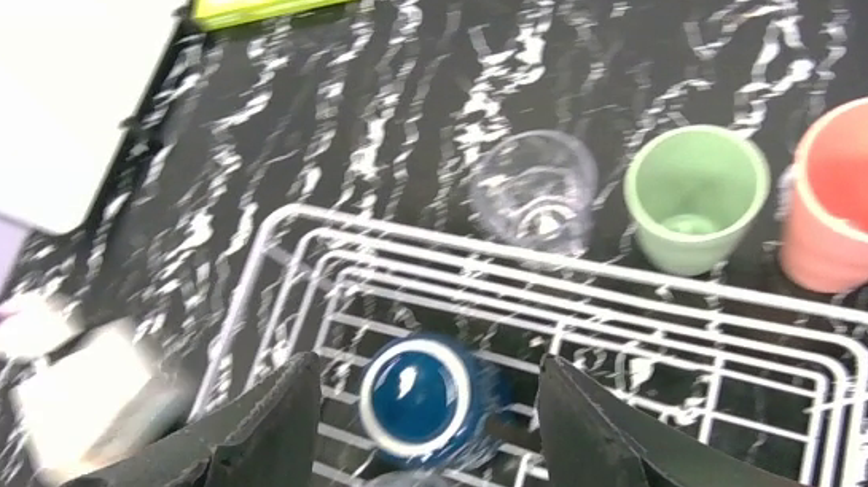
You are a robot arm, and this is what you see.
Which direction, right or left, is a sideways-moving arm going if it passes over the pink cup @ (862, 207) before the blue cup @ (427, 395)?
left

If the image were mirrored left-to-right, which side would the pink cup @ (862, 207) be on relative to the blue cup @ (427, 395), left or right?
left

